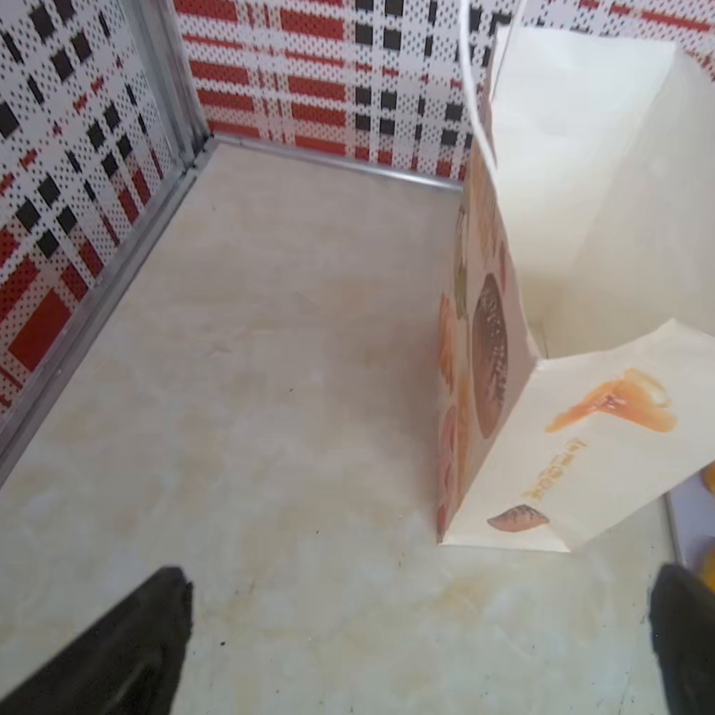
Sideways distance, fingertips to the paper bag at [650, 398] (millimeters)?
94 millimeters to the right

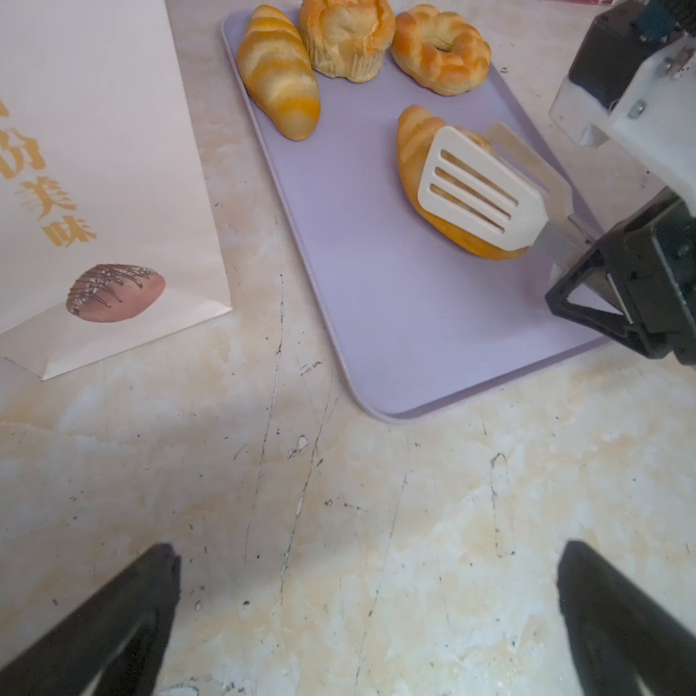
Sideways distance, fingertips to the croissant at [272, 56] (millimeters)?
69 millimeters to the left

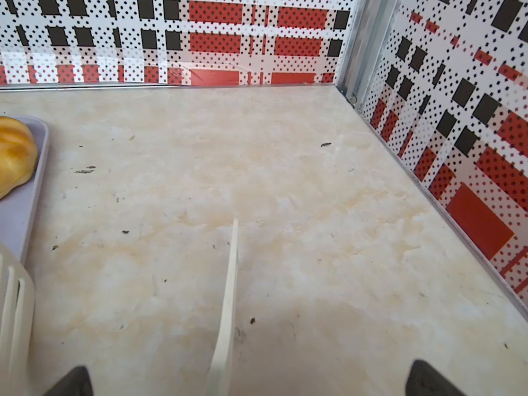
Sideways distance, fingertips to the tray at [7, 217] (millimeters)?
169 millimeters to the left

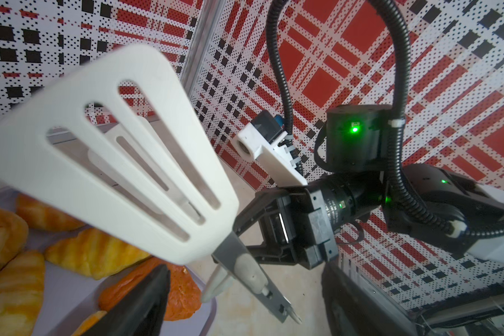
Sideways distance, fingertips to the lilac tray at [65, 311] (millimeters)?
238 millimeters to the left

